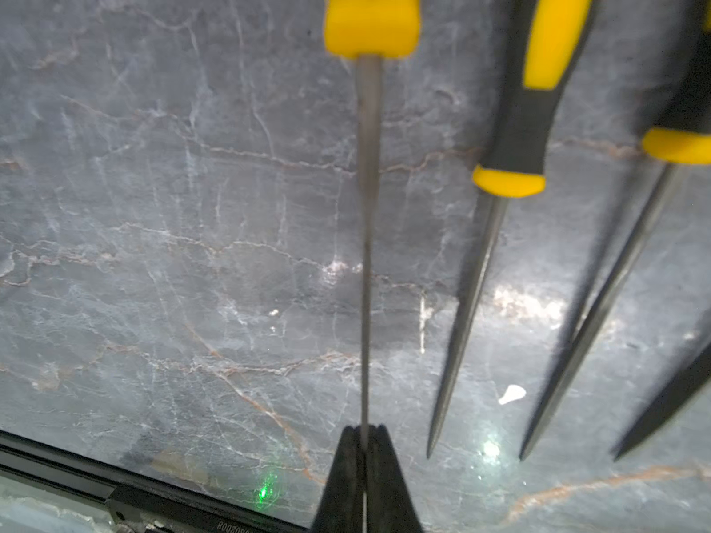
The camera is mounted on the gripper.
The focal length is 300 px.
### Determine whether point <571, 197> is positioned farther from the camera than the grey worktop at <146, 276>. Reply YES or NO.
NO

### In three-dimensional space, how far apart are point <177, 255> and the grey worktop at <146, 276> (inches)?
Approximately 0.8 inches

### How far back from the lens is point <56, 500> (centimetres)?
Approximately 24.1 centimetres

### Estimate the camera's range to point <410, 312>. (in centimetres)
Approximately 10.8 centimetres

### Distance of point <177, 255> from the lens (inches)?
Approximately 4.8 inches

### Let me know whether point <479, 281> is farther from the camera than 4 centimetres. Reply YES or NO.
YES

